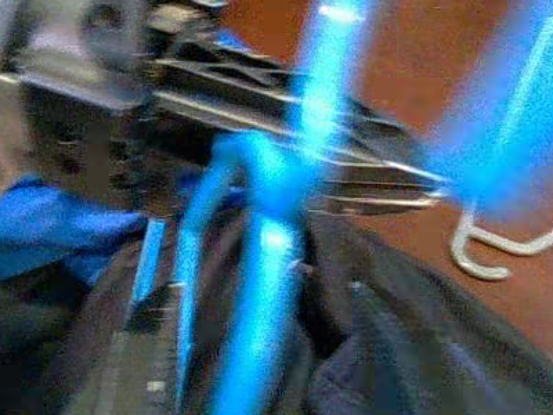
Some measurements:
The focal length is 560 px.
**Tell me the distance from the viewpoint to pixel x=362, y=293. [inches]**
The depth is 4.1 in.

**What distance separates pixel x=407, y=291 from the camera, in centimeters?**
33.5 cm.

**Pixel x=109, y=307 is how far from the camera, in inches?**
It's roughly 9.4 in from the lens.

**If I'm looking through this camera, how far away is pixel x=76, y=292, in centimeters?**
Close to 25.3 cm.

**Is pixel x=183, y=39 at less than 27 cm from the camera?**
Yes

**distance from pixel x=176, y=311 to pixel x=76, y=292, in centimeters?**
It comes to 18.3 cm.

